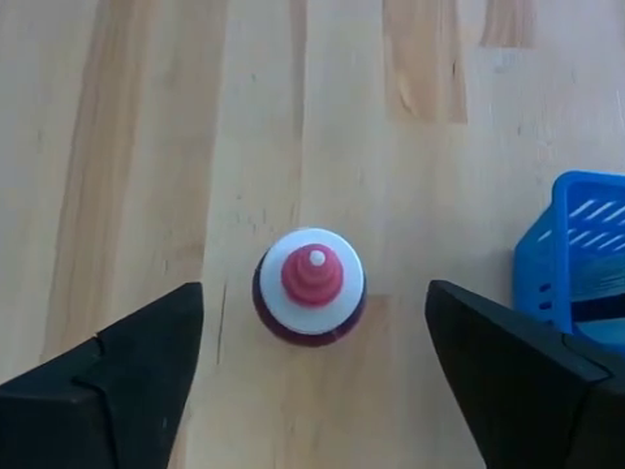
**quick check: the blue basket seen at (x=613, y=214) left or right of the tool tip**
right

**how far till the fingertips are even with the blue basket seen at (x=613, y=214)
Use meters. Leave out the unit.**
0.065

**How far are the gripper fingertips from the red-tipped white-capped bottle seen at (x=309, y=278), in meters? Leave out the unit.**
0.012

